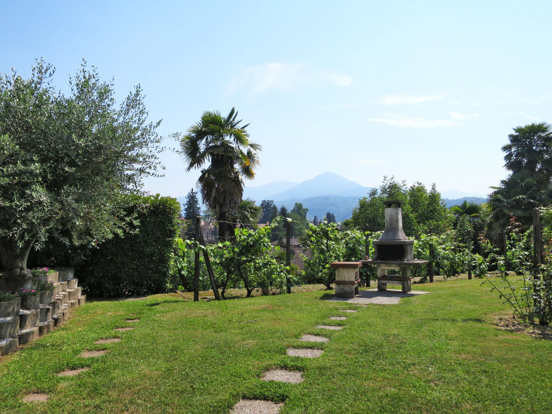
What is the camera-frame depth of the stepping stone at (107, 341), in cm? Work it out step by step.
Opposite edges: (94, 342), (120, 339)
True span parallel to the image plane ~ 33.4 cm
Span in the image = sqrt((120 - 94)**2 + (342 - 339)**2) = 26 px
Focal length ~ 370 px
Distance = focal length * true span / span in the image = 370 * 33.4 / 26 = 475.3 cm
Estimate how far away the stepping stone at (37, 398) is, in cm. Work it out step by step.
Opposite edges: (22, 397), (49, 397)
True span parallel to the image plane ~ 22.6 cm
Span in the image = 49 - 22 = 27 px
Distance = focal length * true span / span in the image = 370 * 22.6 / 27 = 309.7 cm
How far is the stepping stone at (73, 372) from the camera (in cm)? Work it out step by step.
Opposite edges: (57, 374), (88, 369)
True span parallel to the image plane ~ 32.2 cm
Span in the image = sqrt((88 - 57)**2 + (374 - 369)**2) = 31 px
Distance = focal length * true span / span in the image = 370 * 32.2 / 31 = 384.3 cm
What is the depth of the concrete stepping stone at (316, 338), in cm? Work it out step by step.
Opposite edges: (300, 337), (328, 339)
True span parallel to the image plane ~ 36.8 cm
Span in the image = sqrt((328 - 300)**2 + (339 - 337)**2) = 28 px
Distance = focal length * true span / span in the image = 370 * 36.8 / 28 = 486.3 cm
